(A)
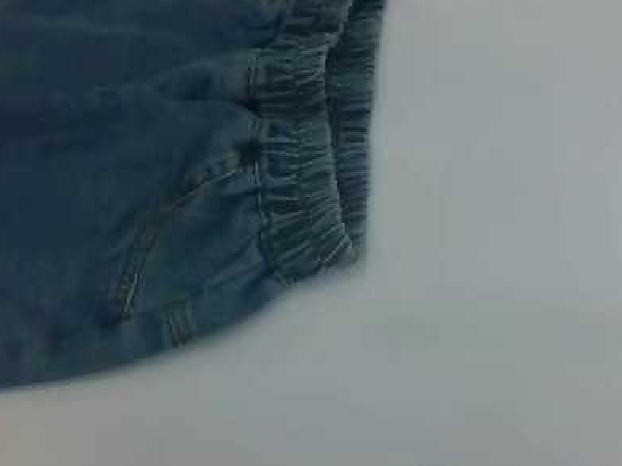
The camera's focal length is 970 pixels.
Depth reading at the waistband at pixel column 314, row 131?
About 52.0 cm.
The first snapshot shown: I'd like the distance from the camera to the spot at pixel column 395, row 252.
About 48.8 cm.
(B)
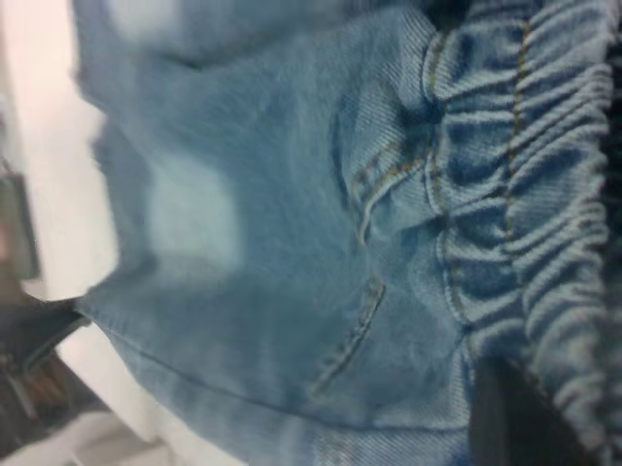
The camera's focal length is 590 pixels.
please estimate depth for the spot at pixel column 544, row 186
About 11.5 cm.
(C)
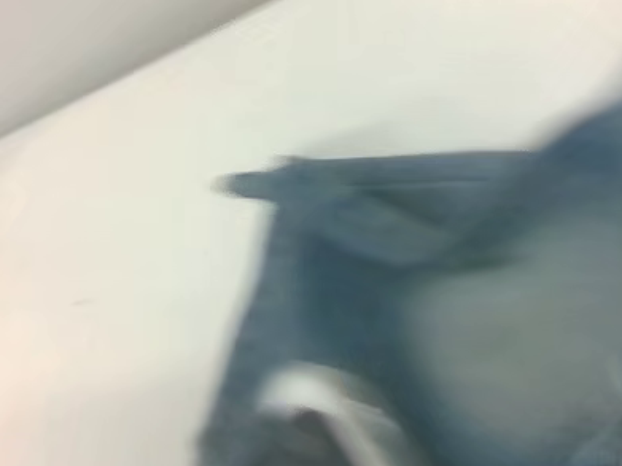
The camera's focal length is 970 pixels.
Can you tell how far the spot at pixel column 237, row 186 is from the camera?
About 56.1 cm.
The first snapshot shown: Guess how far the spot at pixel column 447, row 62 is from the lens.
About 55.7 cm.
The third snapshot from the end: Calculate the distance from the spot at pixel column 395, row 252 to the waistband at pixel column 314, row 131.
About 8.2 cm.
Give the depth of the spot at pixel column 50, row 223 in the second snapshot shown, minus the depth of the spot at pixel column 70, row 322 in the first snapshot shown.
17.2 cm.
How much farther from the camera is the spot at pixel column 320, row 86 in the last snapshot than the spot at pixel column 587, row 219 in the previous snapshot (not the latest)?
43.0 cm.
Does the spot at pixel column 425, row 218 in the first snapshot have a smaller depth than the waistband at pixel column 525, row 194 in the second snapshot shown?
No.
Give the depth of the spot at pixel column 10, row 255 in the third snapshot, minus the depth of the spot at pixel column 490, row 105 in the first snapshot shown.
21.0 cm.
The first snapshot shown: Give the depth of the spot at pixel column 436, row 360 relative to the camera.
About 45.0 cm.
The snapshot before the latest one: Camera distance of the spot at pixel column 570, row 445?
About 9.0 cm.
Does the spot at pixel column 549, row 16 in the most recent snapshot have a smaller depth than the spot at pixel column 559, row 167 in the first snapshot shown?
Yes.
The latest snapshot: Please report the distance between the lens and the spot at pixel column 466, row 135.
About 44.7 cm.
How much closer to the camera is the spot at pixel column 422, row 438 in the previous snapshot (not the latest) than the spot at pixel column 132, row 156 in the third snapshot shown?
51.4 cm.
